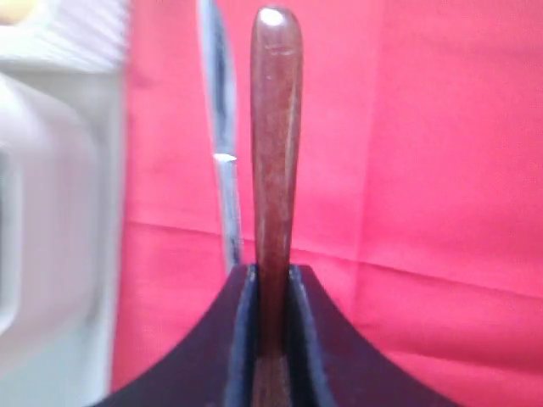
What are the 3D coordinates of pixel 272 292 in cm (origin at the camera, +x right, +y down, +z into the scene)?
(0.1, 2.6, 10.0)

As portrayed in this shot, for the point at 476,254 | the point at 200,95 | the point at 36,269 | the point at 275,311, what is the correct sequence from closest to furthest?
the point at 275,311
the point at 36,269
the point at 476,254
the point at 200,95

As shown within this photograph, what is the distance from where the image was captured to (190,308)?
0.263 m

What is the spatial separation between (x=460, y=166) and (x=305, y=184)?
89 mm

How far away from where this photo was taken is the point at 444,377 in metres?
0.241

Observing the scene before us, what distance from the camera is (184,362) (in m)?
0.071

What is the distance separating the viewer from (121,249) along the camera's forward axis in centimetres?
26.9

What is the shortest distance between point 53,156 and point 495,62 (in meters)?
0.245

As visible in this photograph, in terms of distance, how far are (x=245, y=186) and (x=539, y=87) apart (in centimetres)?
17.7

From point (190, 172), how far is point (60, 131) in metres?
0.076

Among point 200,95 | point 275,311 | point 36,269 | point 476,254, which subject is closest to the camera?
point 275,311

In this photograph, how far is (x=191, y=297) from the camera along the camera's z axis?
26.3 centimetres

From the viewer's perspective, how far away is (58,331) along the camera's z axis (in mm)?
246

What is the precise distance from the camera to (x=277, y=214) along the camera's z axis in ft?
0.313

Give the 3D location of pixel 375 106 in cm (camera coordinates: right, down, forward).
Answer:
(6.3, -4.6, 24.8)

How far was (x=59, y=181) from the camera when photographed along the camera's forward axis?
8.56 inches

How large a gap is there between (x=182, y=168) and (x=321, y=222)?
0.307 ft

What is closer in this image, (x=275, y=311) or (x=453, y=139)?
(x=275, y=311)

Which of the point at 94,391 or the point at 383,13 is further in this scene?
the point at 94,391

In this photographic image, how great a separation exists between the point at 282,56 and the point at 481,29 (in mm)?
208

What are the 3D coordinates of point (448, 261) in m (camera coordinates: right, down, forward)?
(0.103, 0.044, 0.242)

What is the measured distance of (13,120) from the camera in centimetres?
18.4
